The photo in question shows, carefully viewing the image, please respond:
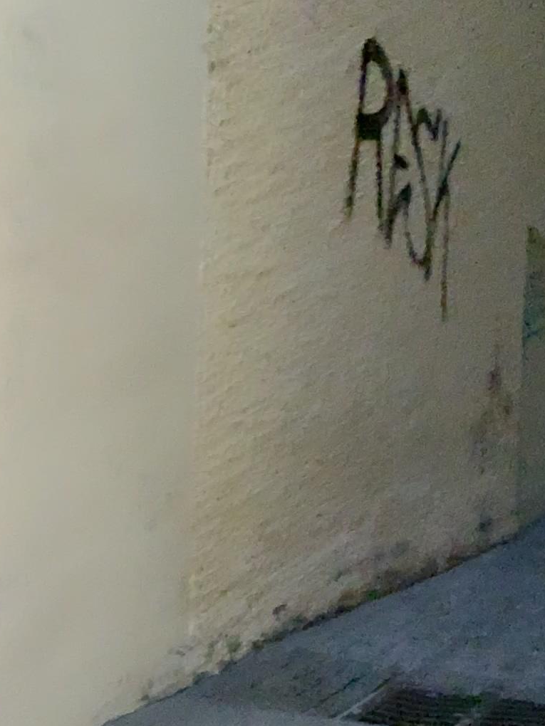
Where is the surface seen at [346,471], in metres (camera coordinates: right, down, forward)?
(0.23, 0.34, 3.60)

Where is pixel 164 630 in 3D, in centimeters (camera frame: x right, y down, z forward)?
(-25, 63, 263)

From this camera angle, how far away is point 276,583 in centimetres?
316

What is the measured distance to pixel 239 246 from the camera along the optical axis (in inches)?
117

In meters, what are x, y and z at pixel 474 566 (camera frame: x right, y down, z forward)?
(0.84, 0.85, 4.69)

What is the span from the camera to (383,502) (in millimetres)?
3924

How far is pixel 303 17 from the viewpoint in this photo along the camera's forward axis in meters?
3.29

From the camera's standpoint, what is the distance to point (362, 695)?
272 cm

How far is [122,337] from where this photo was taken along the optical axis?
8.08 feet

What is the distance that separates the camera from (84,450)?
2.34m

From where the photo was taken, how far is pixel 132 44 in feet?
8.22

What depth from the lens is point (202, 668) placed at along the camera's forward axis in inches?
109
